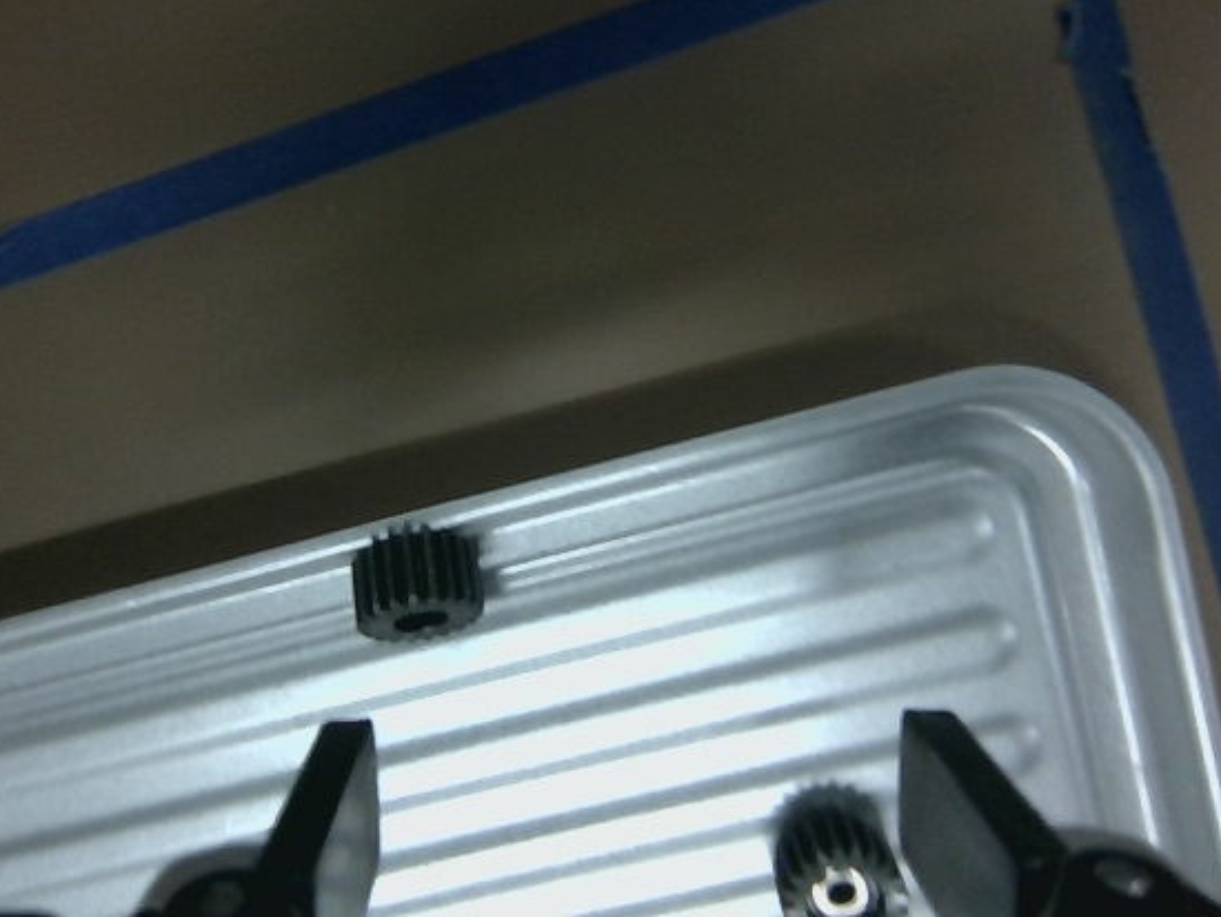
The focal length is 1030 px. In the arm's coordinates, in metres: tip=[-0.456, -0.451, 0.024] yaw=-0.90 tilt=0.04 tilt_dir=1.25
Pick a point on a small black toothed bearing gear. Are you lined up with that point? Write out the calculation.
Small black toothed bearing gear: at (416, 578)
Where the gripper would land: (628, 704)
Offset right in the picture ≈ -0.036 m
Offset up in the picture ≈ 0.026 m
Picture right, in the arm's axes = (cos(yaw), sin(yaw)) = (cos(-0.90), sin(-0.90)) = (0.622, -0.783)
Picture up, in the arm's axes = (-sin(yaw), cos(yaw)) = (0.783, 0.622)
Move = offset right × picture right + offset up × picture up = -0.036 × (0.622, -0.783) + 0.026 × (0.783, 0.622) = (-0.002, 0.044) m
New position = tip + move = (-0.456, -0.451) + (-0.002, 0.044) = (-0.458, -0.407) m
Length of the move = √((-0.002)² + 0.044²) = 0.044 m
Lined up (within 0.02 m)? 0.044 ≥ 0.02, so no
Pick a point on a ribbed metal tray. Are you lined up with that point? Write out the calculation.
Ribbed metal tray: at (718, 618)
Where the gripper would land: (628, 704)
Offset right in the picture ≈ 0.016 m
Offset up in the picture ≈ 0.015 m
Picture right, in the arm's axes = (cos(yaw), sin(yaw)) = (cos(-0.90), sin(-0.90)) = (0.622, -0.783)
Picture up, in the arm's axes = (-sin(yaw), cos(yaw)) = (0.783, 0.622)
Move = offset right × picture right + offset up × picture up = 0.016 × (0.622, -0.783) + 0.015 × (0.783, 0.622) = (0.022, -0.003) m
New position = tip + move = (-0.456, -0.451) + (0.022, -0.003) = (-0.434, -0.454) m
Length of the move = √(0.022² + (-0.003)²) = 0.022 m
Lined up (within 0.02 m)? 0.022 ≥ 0.02, so no
